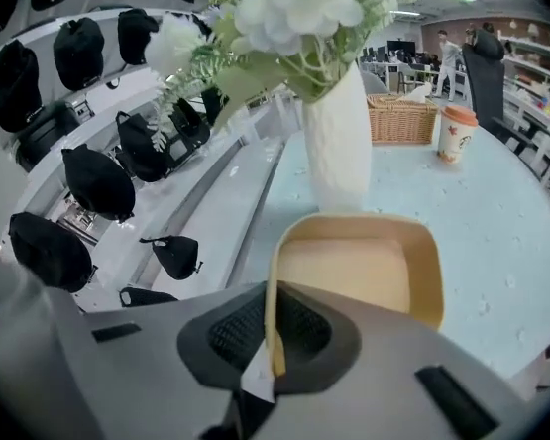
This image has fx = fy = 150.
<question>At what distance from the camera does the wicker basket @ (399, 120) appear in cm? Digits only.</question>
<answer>24.9</answer>
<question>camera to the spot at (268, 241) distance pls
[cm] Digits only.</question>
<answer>22.6</answer>
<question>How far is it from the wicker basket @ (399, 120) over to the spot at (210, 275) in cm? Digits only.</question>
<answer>105.1</answer>
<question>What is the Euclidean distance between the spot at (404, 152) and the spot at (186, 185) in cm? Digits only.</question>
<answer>74.0</answer>
